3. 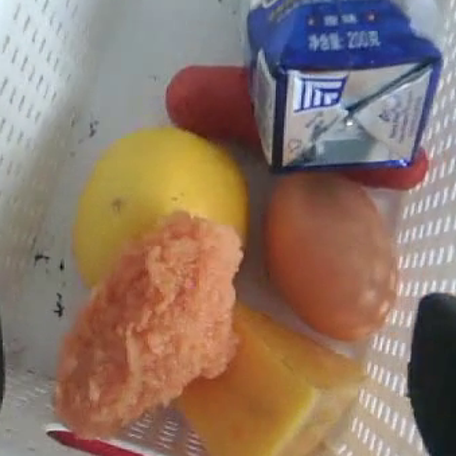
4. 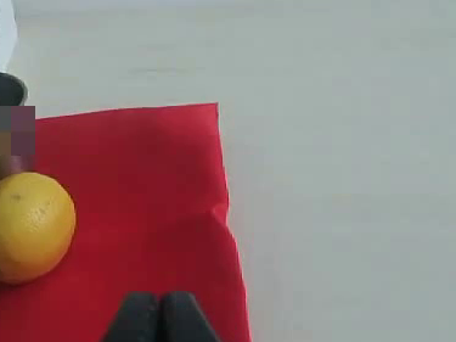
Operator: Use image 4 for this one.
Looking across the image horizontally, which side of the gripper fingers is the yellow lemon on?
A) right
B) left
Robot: B
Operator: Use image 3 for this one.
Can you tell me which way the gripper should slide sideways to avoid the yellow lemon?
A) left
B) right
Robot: B
